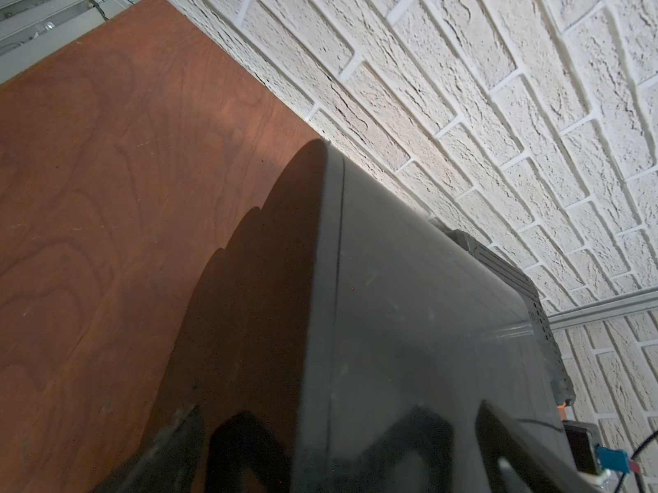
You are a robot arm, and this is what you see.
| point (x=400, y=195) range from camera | 552 millimeters. |
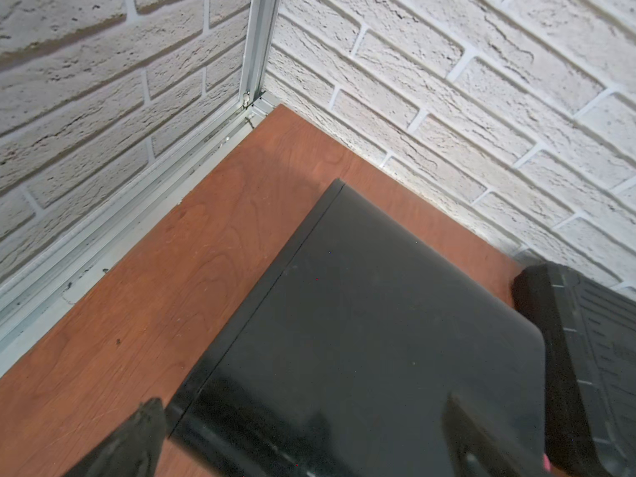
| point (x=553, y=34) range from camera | 365 millimeters. |
